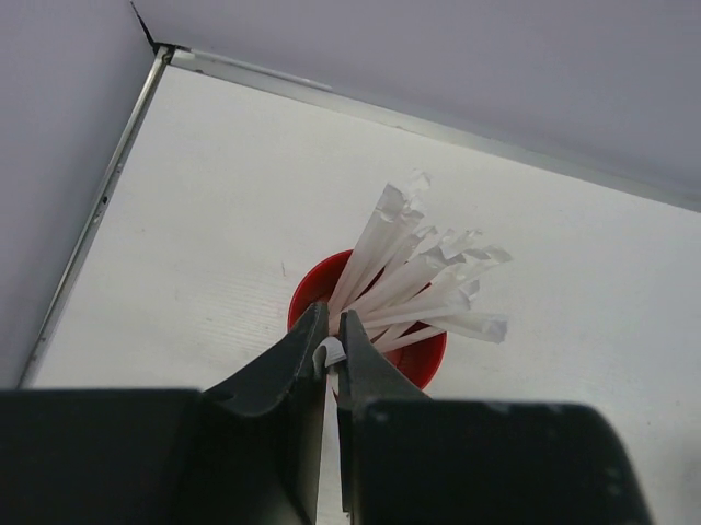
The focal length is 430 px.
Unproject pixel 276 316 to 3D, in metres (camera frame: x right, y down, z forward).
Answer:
(-0.071, 0.049, 0.429)

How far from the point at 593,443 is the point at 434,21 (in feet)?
1.37

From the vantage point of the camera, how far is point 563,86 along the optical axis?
0.41 m

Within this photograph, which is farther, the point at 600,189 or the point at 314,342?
the point at 600,189

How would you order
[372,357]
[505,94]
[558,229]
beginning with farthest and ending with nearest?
1. [558,229]
2. [505,94]
3. [372,357]

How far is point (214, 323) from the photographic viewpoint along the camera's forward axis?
0.42 m

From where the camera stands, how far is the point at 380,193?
46.7 cm

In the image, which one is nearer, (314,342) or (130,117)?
(314,342)

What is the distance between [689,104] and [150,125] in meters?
0.53

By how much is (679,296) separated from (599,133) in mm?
198

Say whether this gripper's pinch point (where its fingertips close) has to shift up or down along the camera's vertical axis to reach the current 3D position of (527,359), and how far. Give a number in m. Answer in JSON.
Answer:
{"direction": "down", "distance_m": 0.076}

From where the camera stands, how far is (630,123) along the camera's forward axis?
0.43 meters

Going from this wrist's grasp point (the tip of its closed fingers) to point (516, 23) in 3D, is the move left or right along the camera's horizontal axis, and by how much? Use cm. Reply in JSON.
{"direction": "right", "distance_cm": 14.5}

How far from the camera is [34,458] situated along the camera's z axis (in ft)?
0.10

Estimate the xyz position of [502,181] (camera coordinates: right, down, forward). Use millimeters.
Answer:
(172, -97, 481)

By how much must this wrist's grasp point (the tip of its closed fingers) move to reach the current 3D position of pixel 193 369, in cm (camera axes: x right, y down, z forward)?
(-14.4, 8.1, 26.3)

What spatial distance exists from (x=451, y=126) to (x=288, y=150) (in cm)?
19.1

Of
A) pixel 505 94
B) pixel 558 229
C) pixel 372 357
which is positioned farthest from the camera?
pixel 558 229

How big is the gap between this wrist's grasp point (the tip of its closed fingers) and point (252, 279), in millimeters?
301

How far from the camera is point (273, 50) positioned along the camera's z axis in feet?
1.56

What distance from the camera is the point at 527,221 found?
471 millimetres

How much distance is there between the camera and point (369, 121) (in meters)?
0.49

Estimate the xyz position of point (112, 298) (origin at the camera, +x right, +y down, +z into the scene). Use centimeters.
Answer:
(-23.4, 3.0, 42.3)

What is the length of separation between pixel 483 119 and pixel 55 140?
1.446ft

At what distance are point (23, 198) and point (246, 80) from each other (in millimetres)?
258

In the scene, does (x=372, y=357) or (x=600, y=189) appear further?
(x=600, y=189)

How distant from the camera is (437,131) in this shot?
0.50 metres
